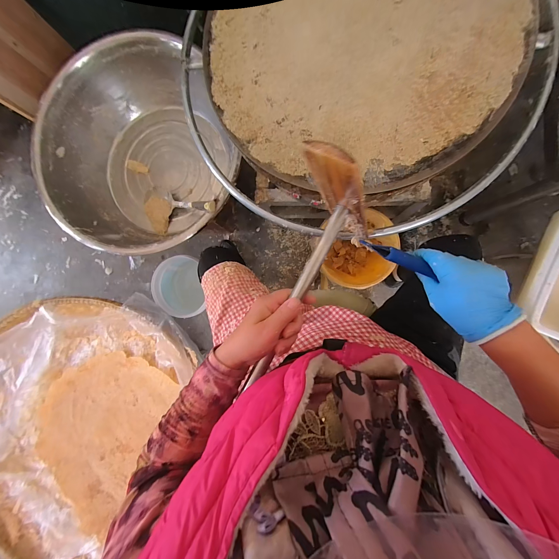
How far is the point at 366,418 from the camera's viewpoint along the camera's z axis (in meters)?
0.171

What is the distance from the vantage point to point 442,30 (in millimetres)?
435

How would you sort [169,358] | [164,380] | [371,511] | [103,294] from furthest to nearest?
[103,294] → [164,380] → [169,358] → [371,511]

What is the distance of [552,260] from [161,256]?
4.153ft

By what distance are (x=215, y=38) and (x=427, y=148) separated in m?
0.459

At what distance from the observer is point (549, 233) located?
2.076ft

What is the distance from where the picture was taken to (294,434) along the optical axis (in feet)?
0.679

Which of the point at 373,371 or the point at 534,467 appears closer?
the point at 534,467

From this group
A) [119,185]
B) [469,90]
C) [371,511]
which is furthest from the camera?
[119,185]

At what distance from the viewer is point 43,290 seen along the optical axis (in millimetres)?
1141

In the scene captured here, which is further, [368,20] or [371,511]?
[368,20]

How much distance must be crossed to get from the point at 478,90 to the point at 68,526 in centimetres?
149.6

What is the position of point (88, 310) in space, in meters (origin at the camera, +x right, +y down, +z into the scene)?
(-0.546, 0.088, 0.702)

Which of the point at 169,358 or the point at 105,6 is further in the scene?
the point at 105,6

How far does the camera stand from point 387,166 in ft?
1.453

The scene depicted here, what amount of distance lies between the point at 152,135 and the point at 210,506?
3.352 ft

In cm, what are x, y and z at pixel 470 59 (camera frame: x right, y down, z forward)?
(33.4, -38.4, 42.8)

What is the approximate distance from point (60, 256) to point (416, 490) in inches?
58.54

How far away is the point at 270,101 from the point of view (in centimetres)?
46.6

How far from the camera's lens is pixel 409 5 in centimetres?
44.3

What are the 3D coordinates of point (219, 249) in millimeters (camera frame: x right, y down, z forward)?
(-157, -79, 641)

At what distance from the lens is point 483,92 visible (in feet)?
1.394

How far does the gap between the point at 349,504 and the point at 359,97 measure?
0.563m
